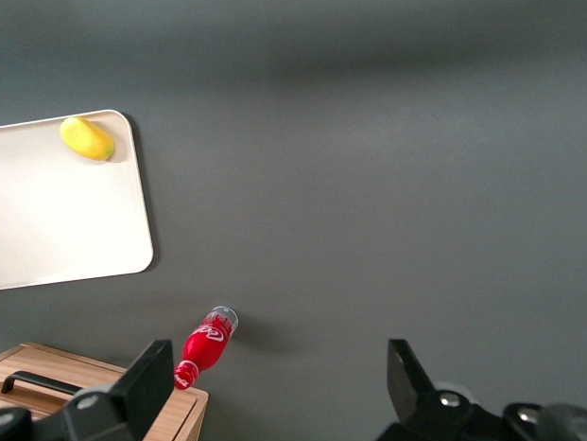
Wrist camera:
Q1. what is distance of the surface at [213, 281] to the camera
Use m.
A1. The depth is 0.616 m.

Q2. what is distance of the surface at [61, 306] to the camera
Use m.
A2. The depth is 0.634 m.

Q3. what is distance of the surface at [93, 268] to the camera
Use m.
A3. The depth is 0.623 m.

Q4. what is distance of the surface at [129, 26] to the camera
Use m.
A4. The depth is 0.578 m.

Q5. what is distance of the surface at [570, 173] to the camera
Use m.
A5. The depth is 0.568 m.

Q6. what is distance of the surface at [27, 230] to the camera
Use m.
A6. The depth is 0.621 m.

